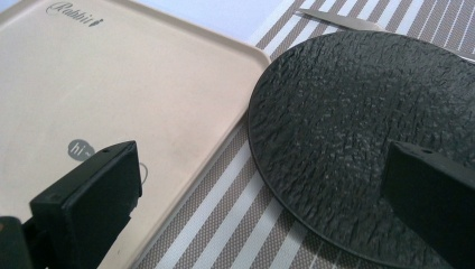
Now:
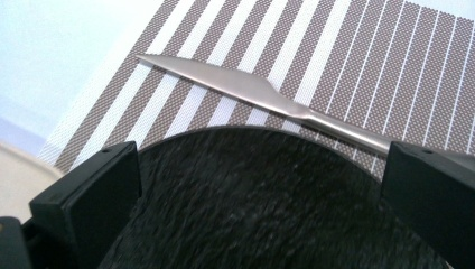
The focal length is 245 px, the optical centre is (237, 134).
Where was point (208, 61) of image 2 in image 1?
[338, 13]
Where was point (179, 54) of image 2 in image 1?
[320, 9]
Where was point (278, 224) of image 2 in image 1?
[394, 79]
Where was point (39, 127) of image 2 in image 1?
[237, 38]
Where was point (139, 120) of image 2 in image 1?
[297, 38]
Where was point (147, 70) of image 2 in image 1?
[299, 17]
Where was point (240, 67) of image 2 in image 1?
[358, 17]
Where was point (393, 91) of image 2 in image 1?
[465, 32]
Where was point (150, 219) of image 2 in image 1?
[317, 70]
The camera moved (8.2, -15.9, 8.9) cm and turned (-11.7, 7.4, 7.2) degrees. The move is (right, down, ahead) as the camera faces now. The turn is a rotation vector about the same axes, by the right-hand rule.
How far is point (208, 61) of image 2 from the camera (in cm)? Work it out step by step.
Match in image 1: (338, 13)
Lens distortion: small
Corrected for the turn = (338, 13) rotated by (11.7, -7.4, -7.2) degrees = (293, -62)
Disparity in y = -62 - 61 = -123 px
Pixels from centre = -62 - 134 = -196 px
Depth = (focal length * move down - pixels from centre * move ahead) / disparity = (245 * (-15.9) - (-196) * 8.9) / (-123) = (-3895.5 - (-1744.4)) / (-123) = -2151.1 / (-123) = 17.5 cm
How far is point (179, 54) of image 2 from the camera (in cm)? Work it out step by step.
Match in image 1: (320, 9)
Lens distortion: small
Corrected for the turn = (320, 9) rotated by (11.7, -7.4, -7.2) degrees = (274, -66)
Disparity in y = -66 - 54 = -120 px
Pixels from centre = -66 - 134 = -200 px
Depth = (focal length * move down - pixels from centre * move ahead) / disparity = (245 * (-15.9) - (-200) * 8.9) / (-120) = (-3895.5 - (-1780)) / (-120) = -2115.5 / (-120) = 17.6 cm
